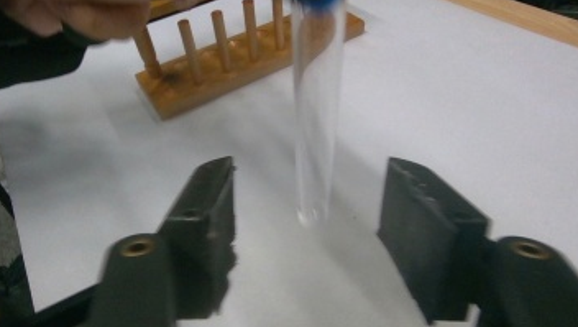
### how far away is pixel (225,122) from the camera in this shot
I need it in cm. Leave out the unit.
31.2

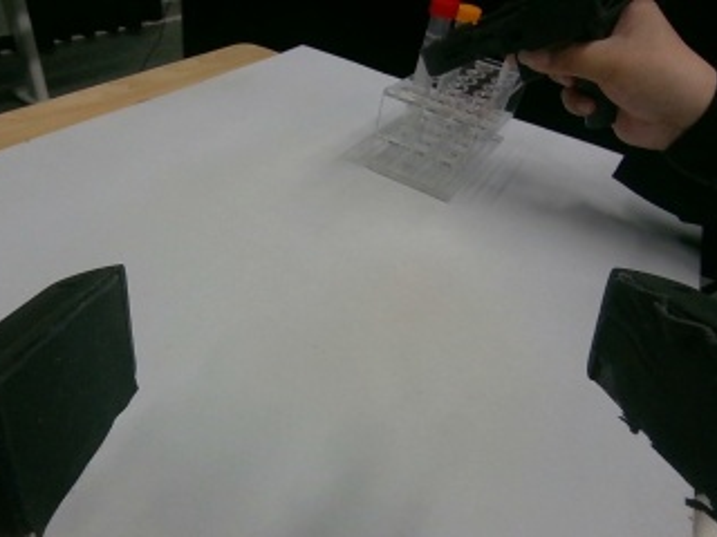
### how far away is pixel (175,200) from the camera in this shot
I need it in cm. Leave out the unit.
35.1

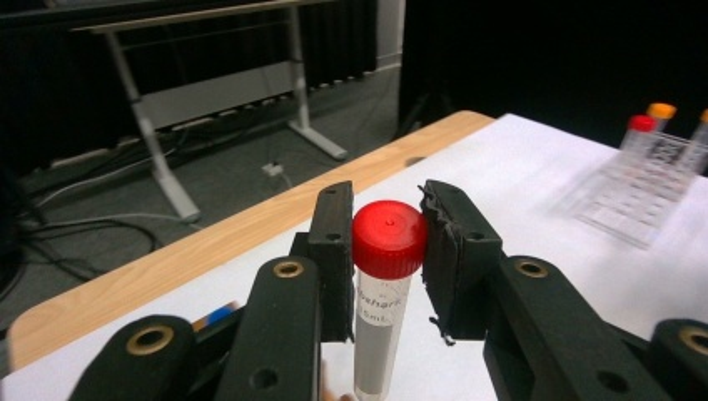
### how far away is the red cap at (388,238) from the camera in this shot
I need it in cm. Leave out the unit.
9.0

